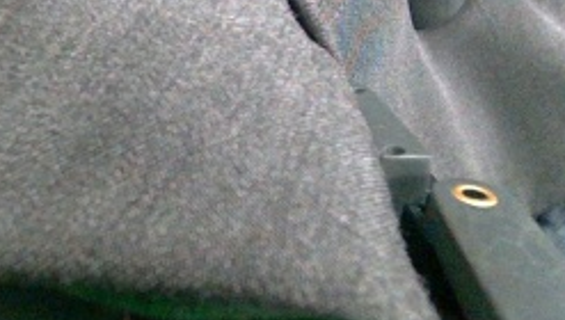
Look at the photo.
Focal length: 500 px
- So how far away from us is pixel (x=223, y=46) in this picture? In cm, please. Just the number.
= 6.0
- So how far away from us is the grey cloth at (x=129, y=115) in this picture? In cm, please. Just the number.
= 5.5
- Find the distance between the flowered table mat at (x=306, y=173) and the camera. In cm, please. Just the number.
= not in frame
- Depth reading at pixel (x=266, y=74)? In cm, please. Just the number.
= 6.1
